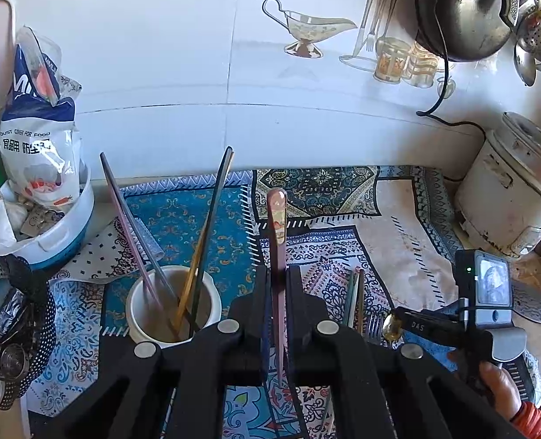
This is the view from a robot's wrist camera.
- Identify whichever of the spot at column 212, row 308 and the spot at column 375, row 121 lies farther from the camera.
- The spot at column 375, row 121.
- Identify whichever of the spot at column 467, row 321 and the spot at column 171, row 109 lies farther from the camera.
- The spot at column 171, row 109.
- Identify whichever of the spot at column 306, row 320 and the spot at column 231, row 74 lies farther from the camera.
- The spot at column 231, row 74.
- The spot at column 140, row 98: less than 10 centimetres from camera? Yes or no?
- No.
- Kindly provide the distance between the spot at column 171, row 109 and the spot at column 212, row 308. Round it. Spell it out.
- Twenty-seven centimetres.
